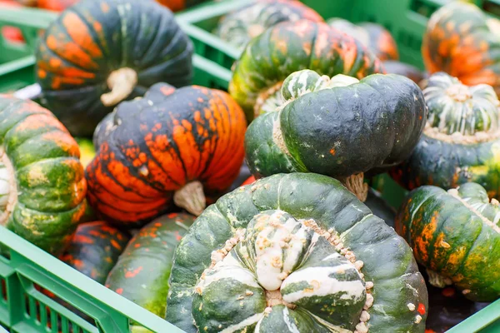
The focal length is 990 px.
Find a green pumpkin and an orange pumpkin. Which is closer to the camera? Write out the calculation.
Green pumpkin: pixel (337, 126), depth ≈ 82.0 cm
Orange pumpkin: pixel (165, 153), depth ≈ 95.2 cm
Depths: 82.0 < 95.2
Answer: green pumpkin
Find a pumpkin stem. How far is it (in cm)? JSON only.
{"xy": [119, 86], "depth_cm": 109.0}
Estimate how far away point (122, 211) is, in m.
1.005
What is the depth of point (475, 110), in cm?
95.9
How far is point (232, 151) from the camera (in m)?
1.007
